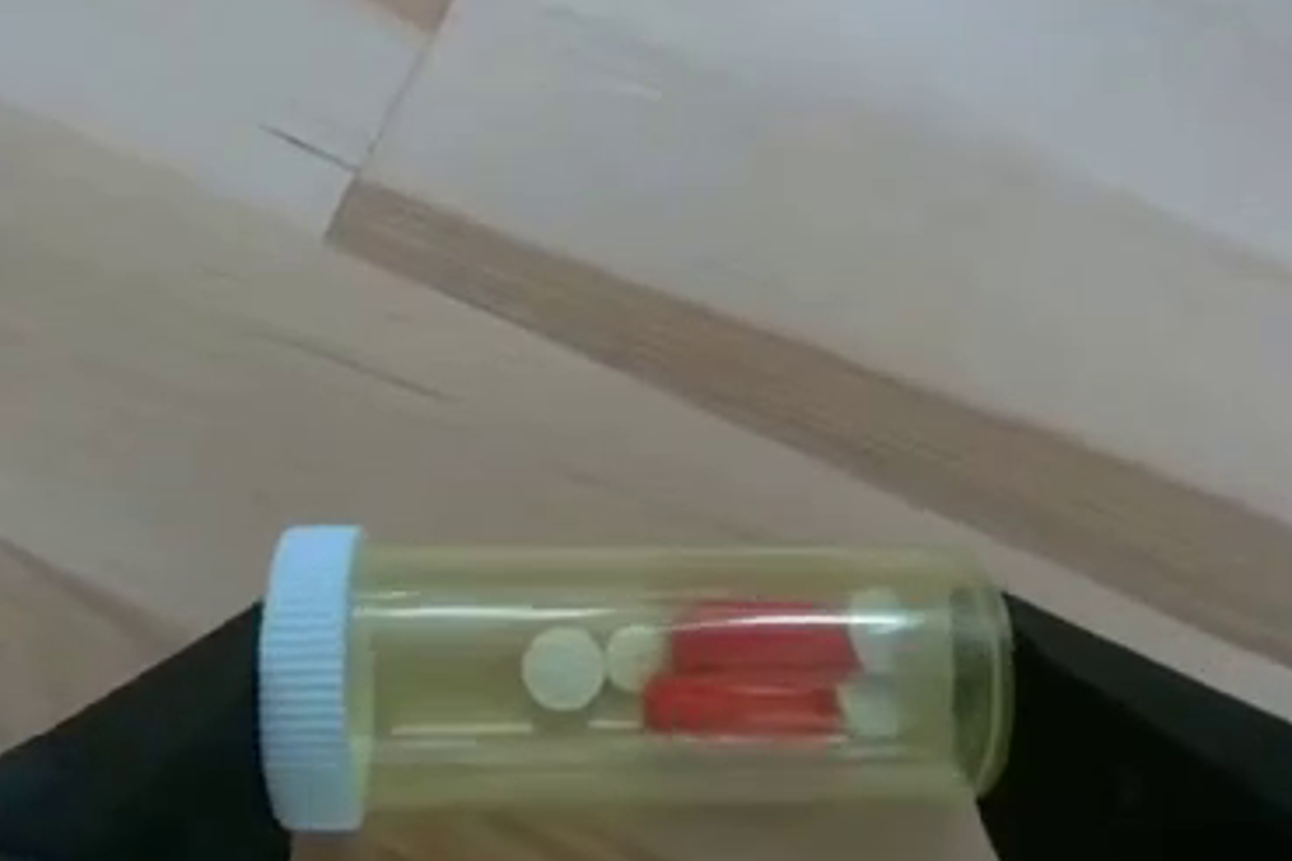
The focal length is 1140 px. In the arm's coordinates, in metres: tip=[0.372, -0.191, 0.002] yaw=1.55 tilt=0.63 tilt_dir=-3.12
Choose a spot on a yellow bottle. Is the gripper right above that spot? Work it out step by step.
Yellow bottle: pixel (638, 673)
Going straight down, the gripper lands at: (646, 650)
Offset right in the image ≈ -0.002 m
Offset up in the image ≈ -0.004 m
Image right, in the arm's axes = (cos(yaw), sin(yaw)) = (cos(1.55), sin(1.55)) = (0.021, 1.000)
Image up, in the arm's axes = (-sin(yaw), cos(yaw)) = (-1.000, 0.021)
Move = offset right * image right + offset up * image up = -0.002 * (0.021, 1.000) + (-0.004) * (-1.000, 0.021) = (0.004, -0.002) m
Goal = tip + move = (0.372, -0.191) + (0.004, -0.002) = (0.376, -0.193) m
Length of the move = sqrt(0.004^2 + (-0.002)^2) = 0.004 m
Lined up (within 0.02 m)? 0.004 < 0.02, so yes
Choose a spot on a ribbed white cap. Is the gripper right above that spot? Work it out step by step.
Ribbed white cap: pixel (316, 673)
Going straight down, the gripper lands at: (646, 650)
Offset right in the image ≈ -0.028 m
Offset up in the image ≈ -0.005 m
Image right, in the arm's axes = (cos(yaw), sin(yaw)) = (cos(1.55), sin(1.55)) = (0.021, 1.000)
Image up, in the arm's axes = (-sin(yaw), cos(yaw)) = (-1.000, 0.021)
Move = offset right * image right + offset up * image up = -0.028 * (0.021, 1.000) + (-0.005) * (-1.000, 0.021) = (0.004, -0.028) m
Goal = tip + move = (0.372, -0.191) + (0.004, -0.028) = (0.376, -0.219) m
Length of the move = sqrt(0.004^2 + (-0.028)^2) = 0.028 m
Lined up (within 0.02 m)? 0.028 >= 0.02, so no
